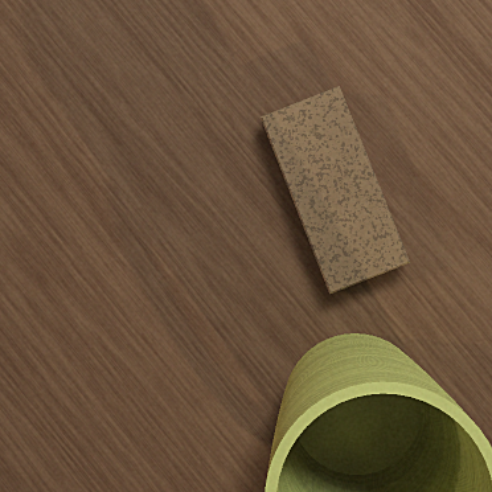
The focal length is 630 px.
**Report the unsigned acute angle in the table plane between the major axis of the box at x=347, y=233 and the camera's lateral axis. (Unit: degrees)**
Around 69°

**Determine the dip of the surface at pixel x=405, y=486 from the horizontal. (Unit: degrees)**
Around 87°

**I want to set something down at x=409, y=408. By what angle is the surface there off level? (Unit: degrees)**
Around 0°

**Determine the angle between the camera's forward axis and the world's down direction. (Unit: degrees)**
Around 5°

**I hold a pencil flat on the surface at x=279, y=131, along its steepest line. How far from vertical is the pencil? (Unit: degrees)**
Around 90°

